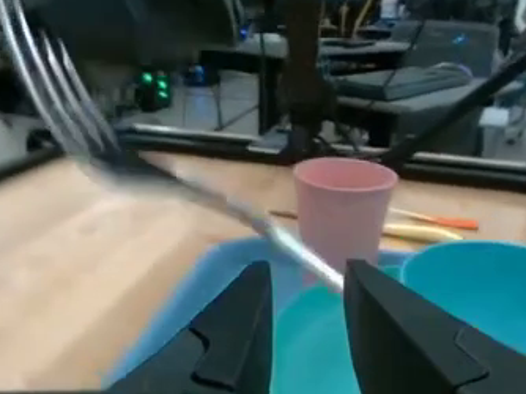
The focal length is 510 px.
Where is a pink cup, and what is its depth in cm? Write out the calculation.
Position in the image: (348, 227)
Edge pixels: (298, 214), (385, 214)
Size in the image = 385 − 298 = 87 px
Actual size ≈ 6.5 cm
Distance = focal length × actual size ÷ size in the image = 510 × 6.5 ÷ 87 = 38.1 cm
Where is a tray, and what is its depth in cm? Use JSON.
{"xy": [232, 254], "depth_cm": 46.5}
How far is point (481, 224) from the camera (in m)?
0.59
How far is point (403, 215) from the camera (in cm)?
61.6
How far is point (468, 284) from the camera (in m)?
0.34
